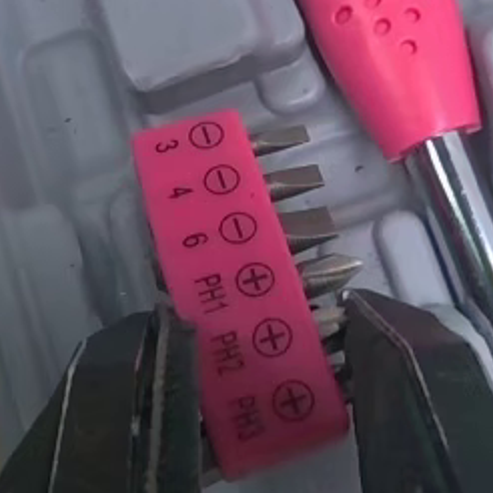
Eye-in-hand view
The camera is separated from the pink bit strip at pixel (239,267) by 99 mm.
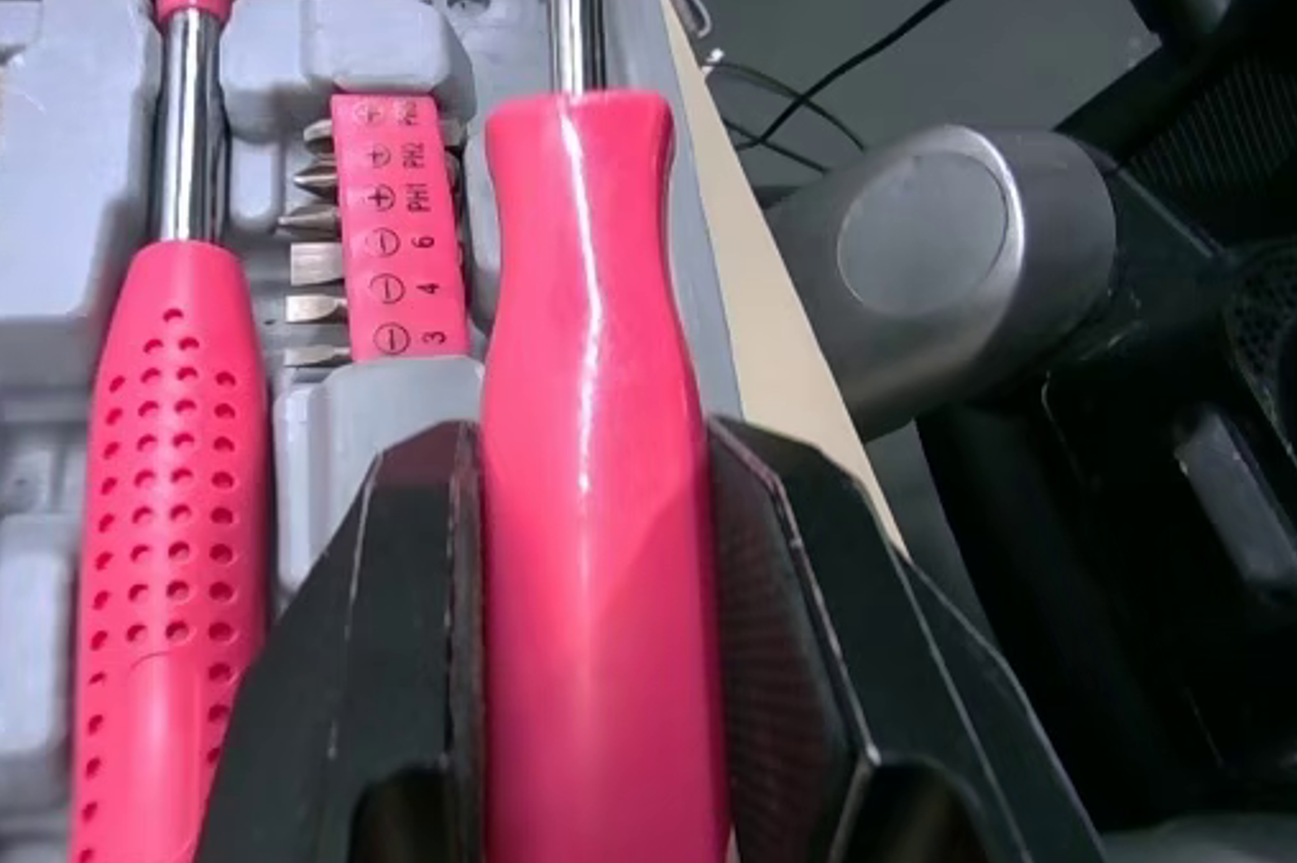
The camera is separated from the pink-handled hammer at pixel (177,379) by 107 mm.
